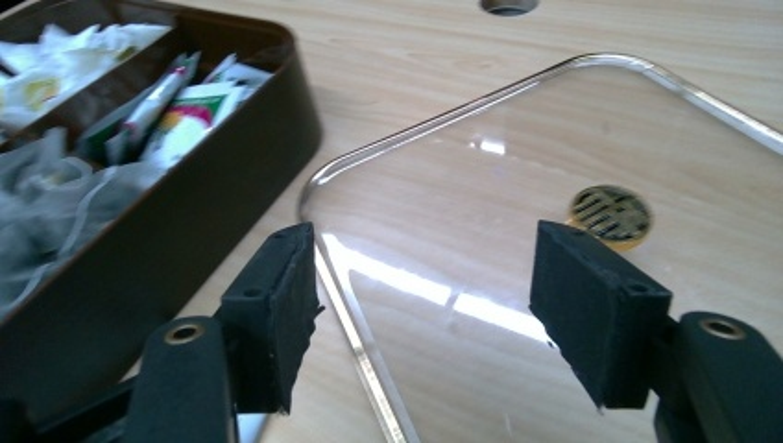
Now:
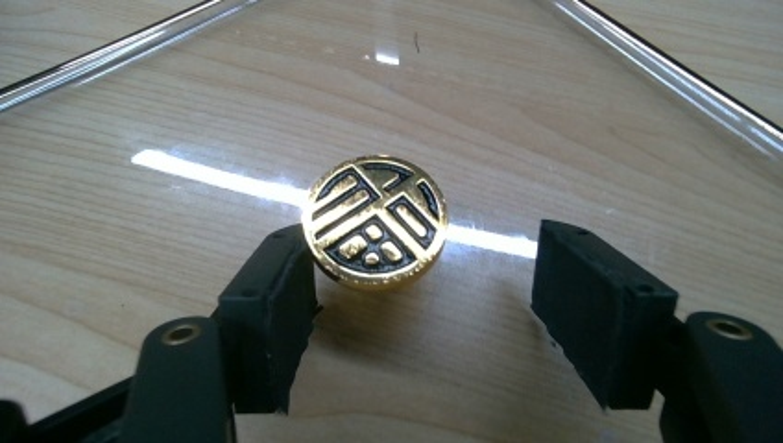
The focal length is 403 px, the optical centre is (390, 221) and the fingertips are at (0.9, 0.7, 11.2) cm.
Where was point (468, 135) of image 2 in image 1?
[646, 185]
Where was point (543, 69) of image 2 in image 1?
[697, 147]
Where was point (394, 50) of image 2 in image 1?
[590, 132]
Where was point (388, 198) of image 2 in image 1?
[617, 205]
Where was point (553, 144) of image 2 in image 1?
[708, 194]
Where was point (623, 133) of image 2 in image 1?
[762, 191]
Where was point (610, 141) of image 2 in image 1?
[751, 195]
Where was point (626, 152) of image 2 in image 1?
[765, 203]
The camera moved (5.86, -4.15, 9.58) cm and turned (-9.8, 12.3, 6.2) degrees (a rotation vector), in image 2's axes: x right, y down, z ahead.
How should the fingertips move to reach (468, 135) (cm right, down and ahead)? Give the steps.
Same point in image 1: (646, 185)
Lens distortion: small
With the camera's turn undone = (646, 185) rotated by (9.8, -12.3, -6.2) degrees = (536, 100)
Disparity in x = 536 - 468 = 68 px
Pixels from centre = 536 - 390 = 146 px
Depth = (focal length * move right - pixels from centre * move ahead) / disparity = (403 * 5.86 - 146 * 9.58) / 68 = (2361.58 - 1398.68) / 68 = 962.9 / 68 = 14.2 cm
Right of the camera = (x - centre x) * depth / focal length = (468 - 390) * 14.2 / 403 = 2.7 cm
Down from the camera = (y - centre y) * depth / focal length = (135 - 221) * 14.2 / 403 = -3.0 cm
Offset = (right, down, depth) - fingertips = (2.7, -3.0, 14.2) - (0.9, 0.7, 11.2) = (1.8, -3.7, 3.0) cm
Would closing now pinch that exact spot? no
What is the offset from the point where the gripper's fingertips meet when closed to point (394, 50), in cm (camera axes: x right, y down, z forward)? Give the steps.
Same point in image 1: (590, 132)
Lens distortion: small
With the camera's turn undone = (590, 132) rotated by (9.8, -12.3, -6.2) degrees = (485, 50)
Disparity in x = 485 - 394 = 91 px
Pixels from centre = 485 - 390 = 95 px
Depth = (focal length * move right - pixels from centre * move ahead) / disparity = (403 * 5.86 - 95 * 9.58) / 91 = (2361.58 - 910.1) / 91 = 1451.48 / 91 = 16.0 cm
Right of the camera = (x - centre x) * depth / focal length = (394 - 390) * 16.0 / 403 = 0.2 cm
Down from the camera = (y - centre y) * depth / focal length = (50 - 221) * 16.0 / 403 = -6.8 cm
Offset = (right, down, depth) - fingertips = (0.2, -6.8, 16.0) - (0.9, 0.7, 11.2) = (-0.7, -7.5, 4.8) cm
Would closing now pinch that exact spot? no
